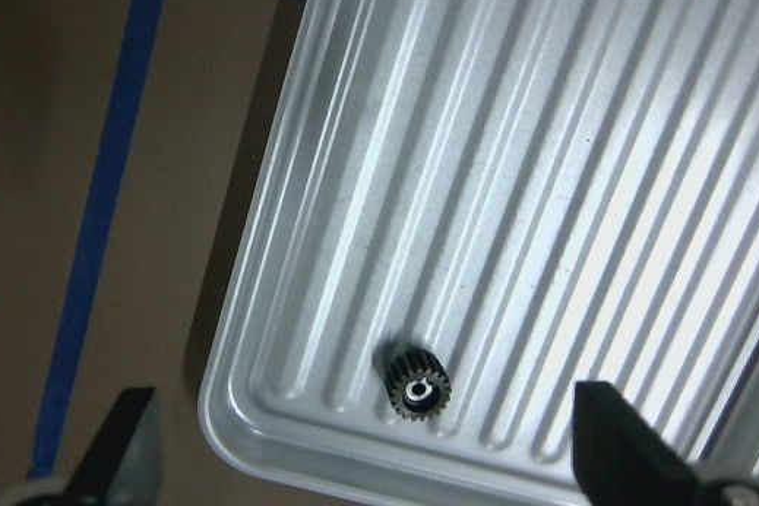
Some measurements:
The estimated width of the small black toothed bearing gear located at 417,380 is 0.021 m.
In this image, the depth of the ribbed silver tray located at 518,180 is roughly 0.229 m.
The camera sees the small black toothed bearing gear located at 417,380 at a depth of 0.237 m.
